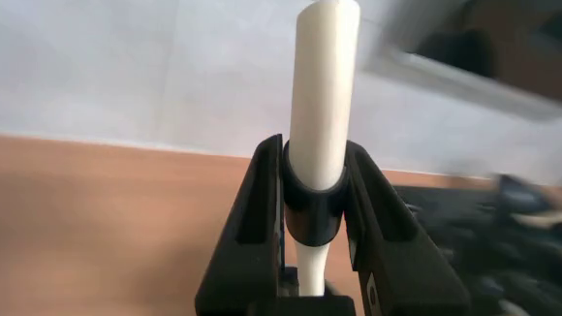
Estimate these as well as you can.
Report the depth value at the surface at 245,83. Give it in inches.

26.8

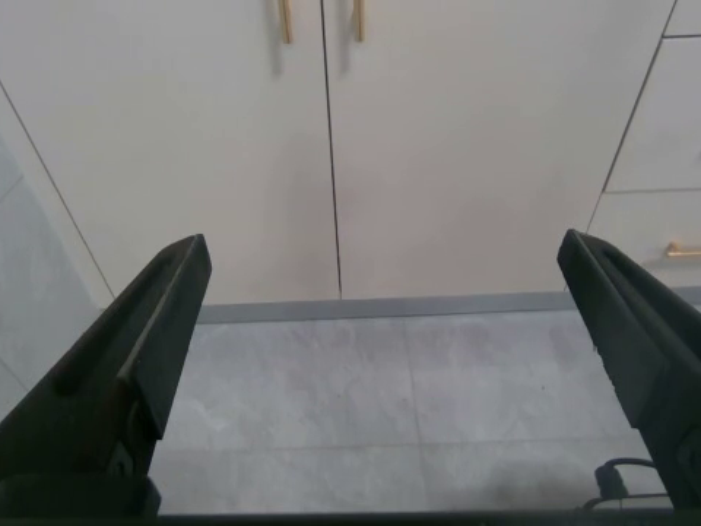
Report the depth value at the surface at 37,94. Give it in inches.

23.4

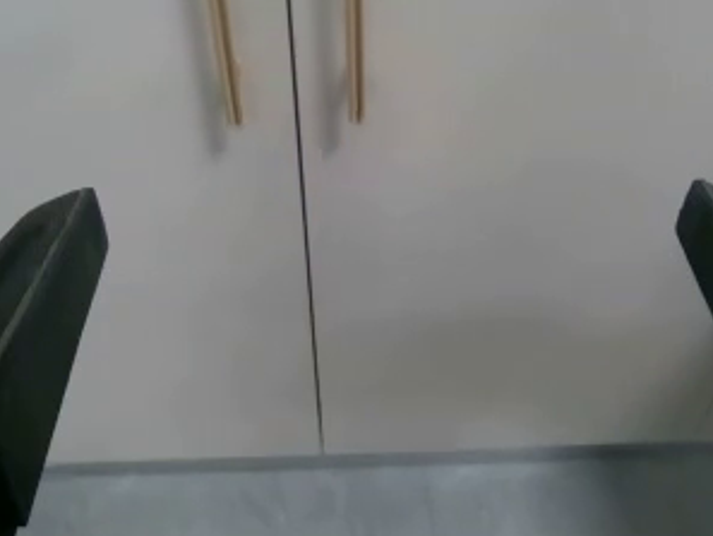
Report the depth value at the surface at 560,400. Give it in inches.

32.1

